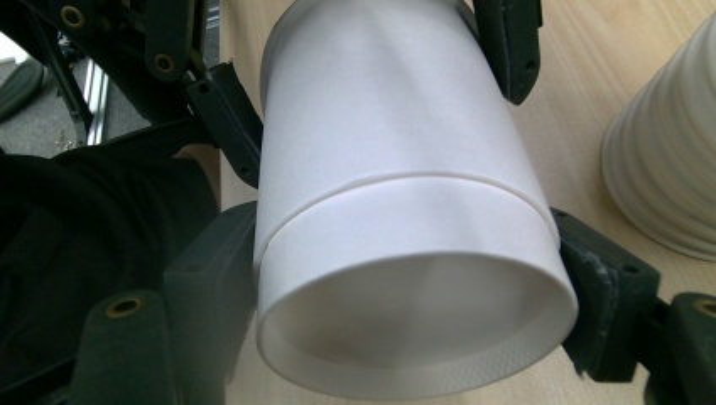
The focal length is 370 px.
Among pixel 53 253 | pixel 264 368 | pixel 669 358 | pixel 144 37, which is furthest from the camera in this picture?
pixel 53 253

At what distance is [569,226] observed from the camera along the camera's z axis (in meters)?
0.078

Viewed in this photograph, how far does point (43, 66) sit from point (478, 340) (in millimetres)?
1499

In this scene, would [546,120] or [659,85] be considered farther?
[546,120]

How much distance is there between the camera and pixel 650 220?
0.157 m

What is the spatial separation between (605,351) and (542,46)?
0.195 m

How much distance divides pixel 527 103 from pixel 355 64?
0.517 ft

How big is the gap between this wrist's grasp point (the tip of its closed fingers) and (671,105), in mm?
114

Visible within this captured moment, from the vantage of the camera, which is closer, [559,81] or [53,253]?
[559,81]

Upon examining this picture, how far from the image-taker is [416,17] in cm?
8.4

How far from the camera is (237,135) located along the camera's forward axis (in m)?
0.109

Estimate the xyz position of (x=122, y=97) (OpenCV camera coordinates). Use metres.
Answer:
(-0.727, -0.325, 1.128)

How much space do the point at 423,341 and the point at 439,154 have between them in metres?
0.043

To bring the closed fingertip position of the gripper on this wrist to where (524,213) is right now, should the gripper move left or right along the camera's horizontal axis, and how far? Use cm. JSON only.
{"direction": "right", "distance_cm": 2.0}

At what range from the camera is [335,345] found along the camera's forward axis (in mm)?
79

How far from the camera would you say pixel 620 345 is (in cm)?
6.8

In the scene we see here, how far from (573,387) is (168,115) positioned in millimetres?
482

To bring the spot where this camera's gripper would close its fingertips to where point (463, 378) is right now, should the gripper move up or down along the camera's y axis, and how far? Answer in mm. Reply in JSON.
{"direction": "down", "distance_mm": 34}

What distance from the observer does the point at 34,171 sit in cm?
27.2

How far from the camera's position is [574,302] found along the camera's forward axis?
6.5 centimetres

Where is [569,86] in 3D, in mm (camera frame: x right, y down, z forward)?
(116, -63, 199)

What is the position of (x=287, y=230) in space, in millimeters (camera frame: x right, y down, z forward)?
(-12, 5, 61)

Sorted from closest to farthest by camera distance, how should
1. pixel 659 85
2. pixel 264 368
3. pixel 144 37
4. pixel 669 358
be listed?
pixel 669 358 < pixel 144 37 < pixel 659 85 < pixel 264 368

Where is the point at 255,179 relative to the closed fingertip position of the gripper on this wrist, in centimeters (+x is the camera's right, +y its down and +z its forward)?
(-4.1, -1.4, 0.4)

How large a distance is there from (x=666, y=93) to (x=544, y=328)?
0.118 m

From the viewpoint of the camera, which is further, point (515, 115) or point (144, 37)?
point (515, 115)

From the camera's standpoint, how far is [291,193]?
0.064 meters
